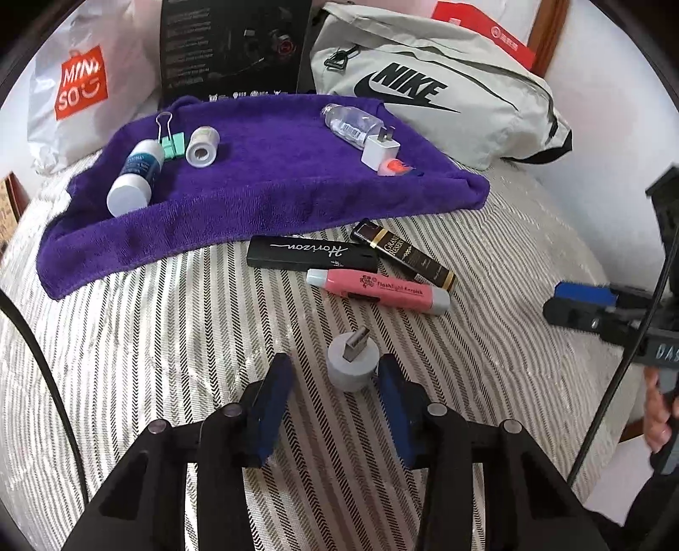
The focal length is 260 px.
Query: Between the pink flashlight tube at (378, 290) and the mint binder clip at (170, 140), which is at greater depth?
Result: mint binder clip
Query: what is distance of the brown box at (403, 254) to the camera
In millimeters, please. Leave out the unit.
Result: 167
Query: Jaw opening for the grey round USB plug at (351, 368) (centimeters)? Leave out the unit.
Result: 2.4
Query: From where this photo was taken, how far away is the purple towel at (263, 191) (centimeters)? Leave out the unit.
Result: 13.9
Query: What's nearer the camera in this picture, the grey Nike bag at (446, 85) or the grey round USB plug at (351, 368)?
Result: grey round USB plug
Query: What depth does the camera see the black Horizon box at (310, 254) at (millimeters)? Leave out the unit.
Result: 151
